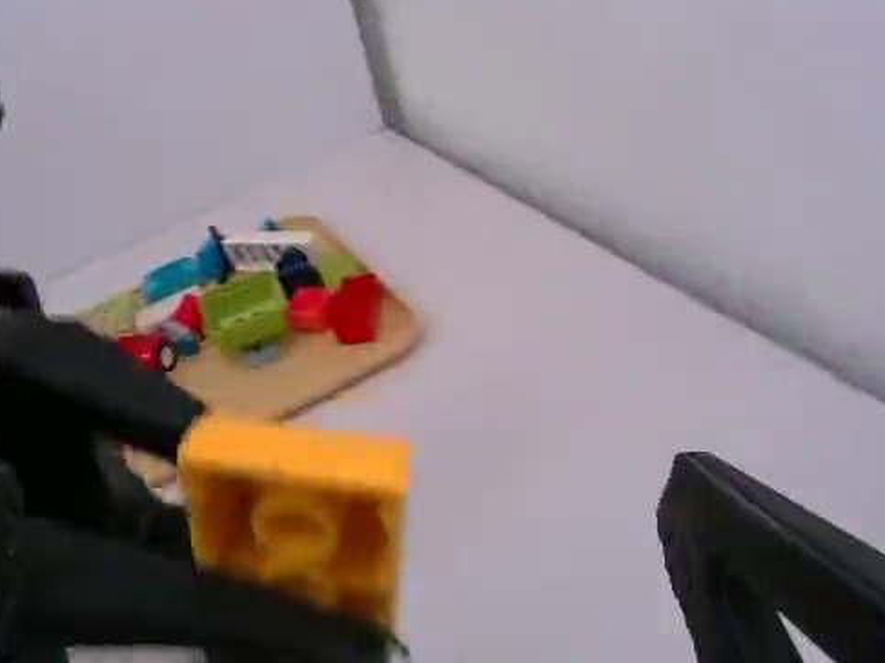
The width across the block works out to 3 cm.
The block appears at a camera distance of 11 cm.
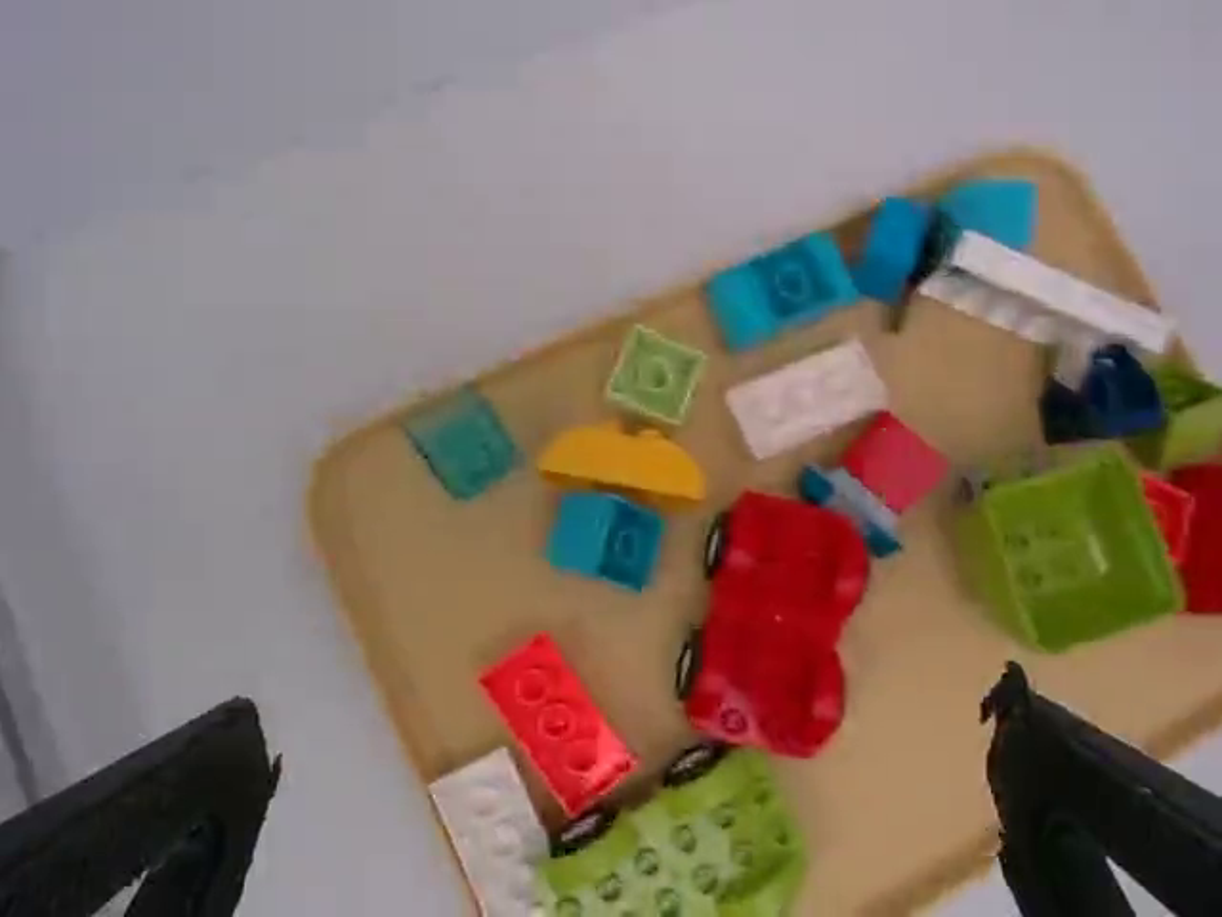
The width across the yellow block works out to 2 cm.
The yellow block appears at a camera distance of 29 cm.
